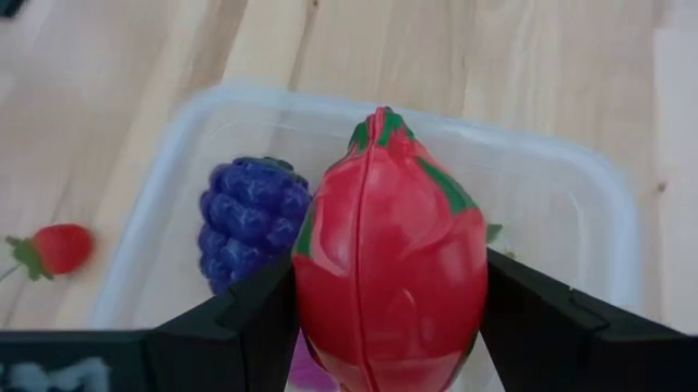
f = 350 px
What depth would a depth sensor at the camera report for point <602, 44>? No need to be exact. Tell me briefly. 189 millimeters or so.
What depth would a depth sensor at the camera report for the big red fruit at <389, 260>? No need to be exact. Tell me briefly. 69 millimeters or so.
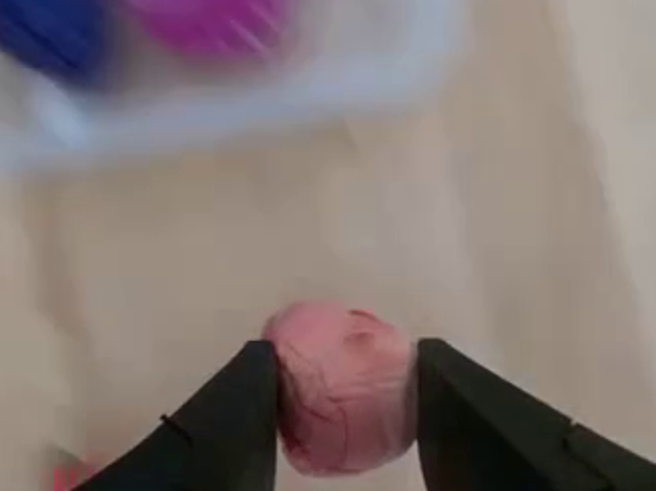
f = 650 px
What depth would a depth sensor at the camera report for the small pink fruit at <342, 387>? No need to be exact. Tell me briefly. 97 millimeters or so.
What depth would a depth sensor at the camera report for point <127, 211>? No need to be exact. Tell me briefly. 225 millimeters or so.
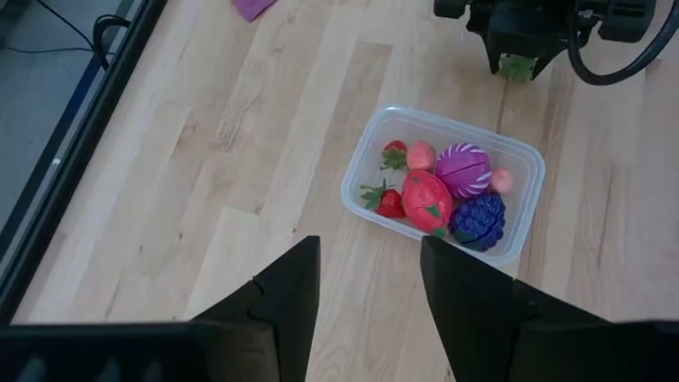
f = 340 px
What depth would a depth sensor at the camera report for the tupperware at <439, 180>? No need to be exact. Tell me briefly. 331 millimeters or so.
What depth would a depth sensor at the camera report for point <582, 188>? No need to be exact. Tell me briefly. 354 millimeters or so.
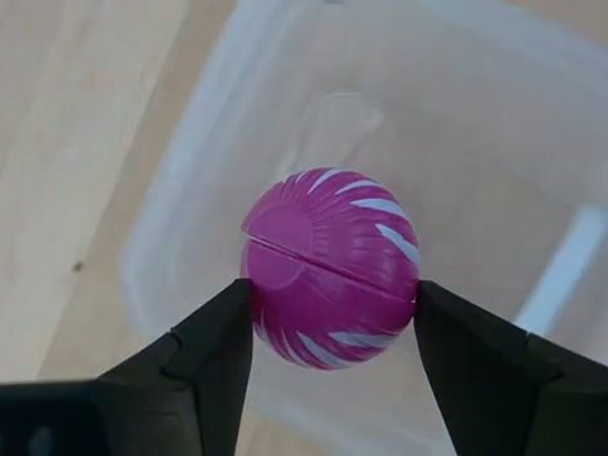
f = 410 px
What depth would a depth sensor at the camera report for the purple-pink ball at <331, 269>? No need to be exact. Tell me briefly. 95 millimeters or so.
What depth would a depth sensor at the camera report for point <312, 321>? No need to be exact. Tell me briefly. 96 millimeters or so.
